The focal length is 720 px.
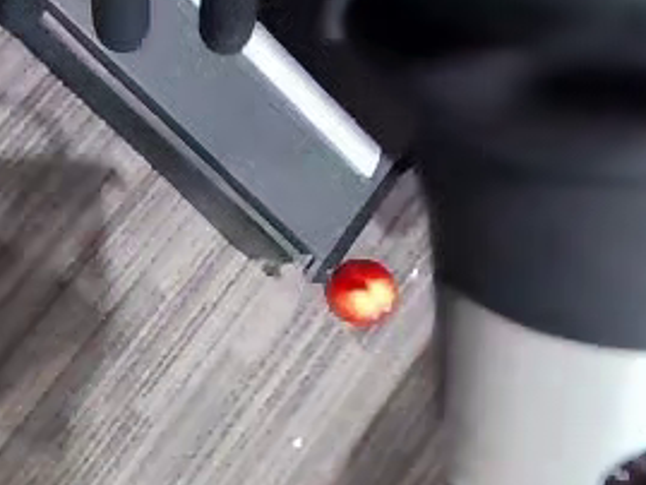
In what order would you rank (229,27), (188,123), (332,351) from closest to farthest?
(229,27)
(188,123)
(332,351)

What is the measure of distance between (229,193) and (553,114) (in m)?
0.418

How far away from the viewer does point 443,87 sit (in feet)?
0.228

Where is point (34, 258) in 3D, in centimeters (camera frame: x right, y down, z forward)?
(-22.6, 1.2, 54.6)

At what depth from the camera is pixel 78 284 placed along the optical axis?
56.2cm

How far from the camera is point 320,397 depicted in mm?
669

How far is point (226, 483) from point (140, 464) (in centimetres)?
8.0

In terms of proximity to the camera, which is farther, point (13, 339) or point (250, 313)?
point (250, 313)

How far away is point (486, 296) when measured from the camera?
0.084 metres

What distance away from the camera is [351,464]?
2.248 feet

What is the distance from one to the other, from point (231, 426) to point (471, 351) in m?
0.564

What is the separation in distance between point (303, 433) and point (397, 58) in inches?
24.39

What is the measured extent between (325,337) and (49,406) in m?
0.249

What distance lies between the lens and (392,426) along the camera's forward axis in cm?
70.5

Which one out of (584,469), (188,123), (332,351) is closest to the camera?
(584,469)

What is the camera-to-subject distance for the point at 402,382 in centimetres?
71.0

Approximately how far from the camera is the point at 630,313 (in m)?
0.080

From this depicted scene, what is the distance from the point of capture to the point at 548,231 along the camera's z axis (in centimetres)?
7.6

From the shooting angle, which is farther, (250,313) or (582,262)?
(250,313)

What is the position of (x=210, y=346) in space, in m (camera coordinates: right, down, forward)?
(-0.096, 0.088, 0.617)

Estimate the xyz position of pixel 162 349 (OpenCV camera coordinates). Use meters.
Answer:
(-0.134, 0.088, 0.596)

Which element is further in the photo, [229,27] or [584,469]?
[229,27]

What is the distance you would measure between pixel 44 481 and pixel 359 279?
12.14 inches
